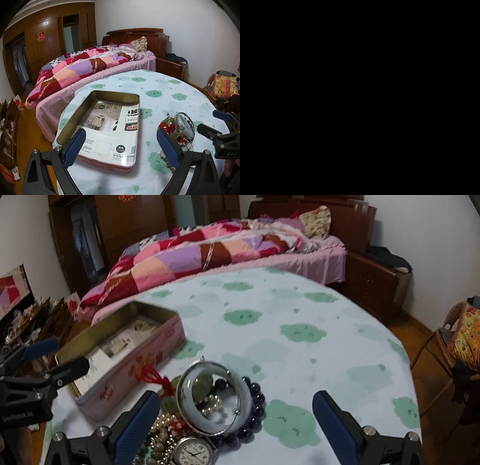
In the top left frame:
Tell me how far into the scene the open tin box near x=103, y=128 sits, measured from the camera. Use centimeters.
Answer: 21.7 cm
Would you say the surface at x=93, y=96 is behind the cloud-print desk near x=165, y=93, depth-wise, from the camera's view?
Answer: no
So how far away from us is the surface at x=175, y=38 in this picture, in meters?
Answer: 1.213 m
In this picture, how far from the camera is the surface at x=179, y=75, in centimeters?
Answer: 126.3 cm
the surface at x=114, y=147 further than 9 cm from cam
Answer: yes
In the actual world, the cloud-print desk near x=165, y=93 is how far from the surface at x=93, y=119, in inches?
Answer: 10.8 in
